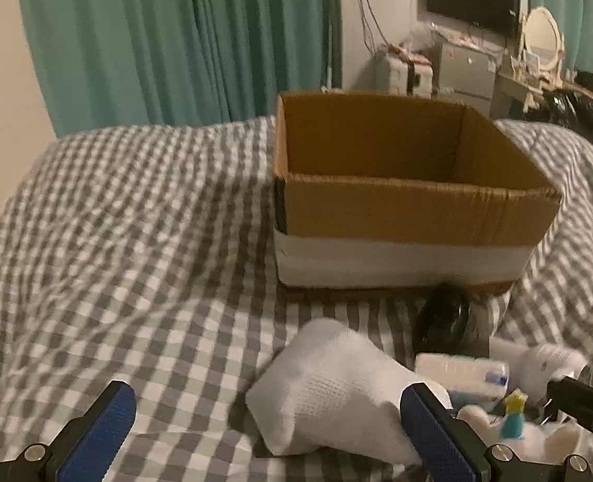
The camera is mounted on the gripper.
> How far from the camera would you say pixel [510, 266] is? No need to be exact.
about 22 centimetres
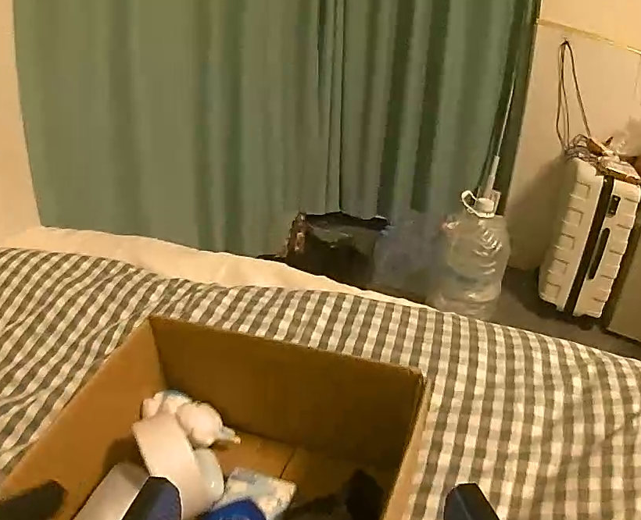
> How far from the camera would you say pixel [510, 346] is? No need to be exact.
about 45 centimetres
